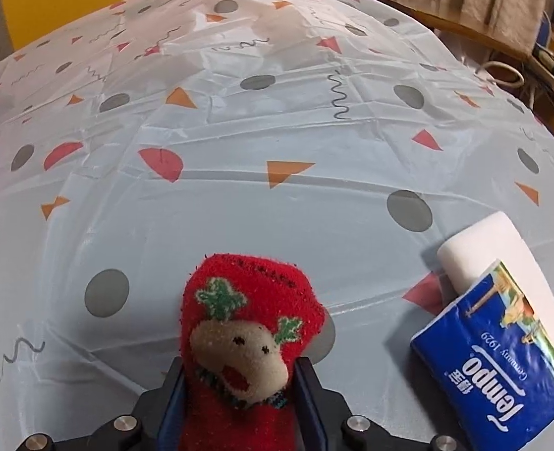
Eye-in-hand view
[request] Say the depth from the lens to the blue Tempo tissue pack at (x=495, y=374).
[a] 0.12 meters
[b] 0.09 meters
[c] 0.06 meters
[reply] b
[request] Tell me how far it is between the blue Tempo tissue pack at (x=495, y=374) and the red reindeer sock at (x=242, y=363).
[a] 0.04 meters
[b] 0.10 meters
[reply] b
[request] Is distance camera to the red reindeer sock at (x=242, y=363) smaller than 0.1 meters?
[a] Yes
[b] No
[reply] a
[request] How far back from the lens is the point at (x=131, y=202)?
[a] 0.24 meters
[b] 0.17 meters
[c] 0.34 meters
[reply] b
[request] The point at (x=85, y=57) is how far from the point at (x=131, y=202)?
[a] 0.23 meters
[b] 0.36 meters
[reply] b
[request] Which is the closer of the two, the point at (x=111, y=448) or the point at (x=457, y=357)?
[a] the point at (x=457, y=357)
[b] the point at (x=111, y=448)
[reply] b
